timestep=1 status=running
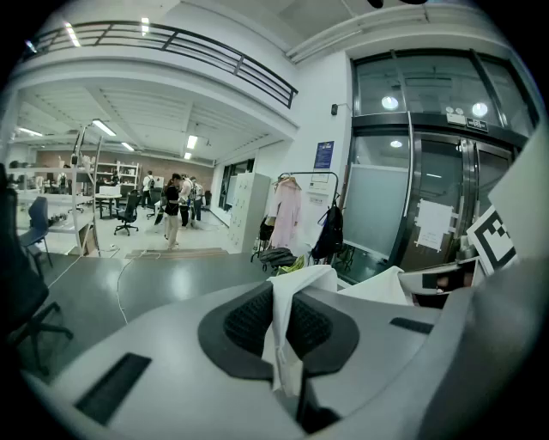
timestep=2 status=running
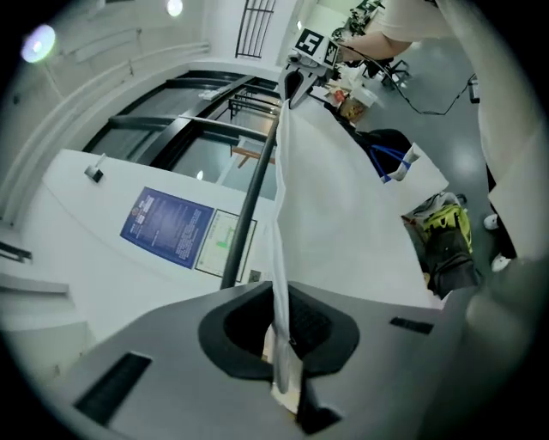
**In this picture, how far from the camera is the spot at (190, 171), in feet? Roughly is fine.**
4 ft

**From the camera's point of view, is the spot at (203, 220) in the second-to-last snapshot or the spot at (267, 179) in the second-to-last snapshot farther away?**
the spot at (203, 220) in the second-to-last snapshot

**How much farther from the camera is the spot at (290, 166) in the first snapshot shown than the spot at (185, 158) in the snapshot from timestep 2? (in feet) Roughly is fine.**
4 ft

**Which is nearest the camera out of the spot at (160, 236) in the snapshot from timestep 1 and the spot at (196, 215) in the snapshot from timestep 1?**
the spot at (160, 236) in the snapshot from timestep 1

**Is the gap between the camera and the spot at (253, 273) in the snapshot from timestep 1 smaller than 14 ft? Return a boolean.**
true

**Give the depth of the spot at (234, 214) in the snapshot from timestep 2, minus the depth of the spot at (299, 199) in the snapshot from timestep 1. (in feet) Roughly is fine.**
-5 ft

